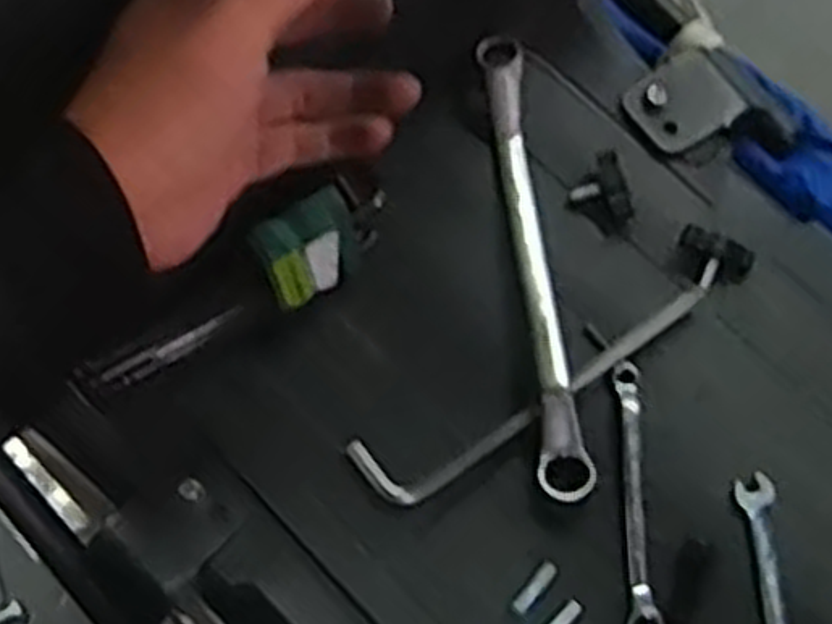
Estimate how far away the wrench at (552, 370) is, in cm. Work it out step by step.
Edge pixels: (505, 41), (570, 506)
True span across the view ~ 24.4 cm
Apparent span = sqrt((570 - 505)**2 + (506 - 41)**2) = 470 px
Focal length ~ 1130 px
Depth = focal length * true span / apparent span = 1130 * 24.4 / 470 = 58.7 cm
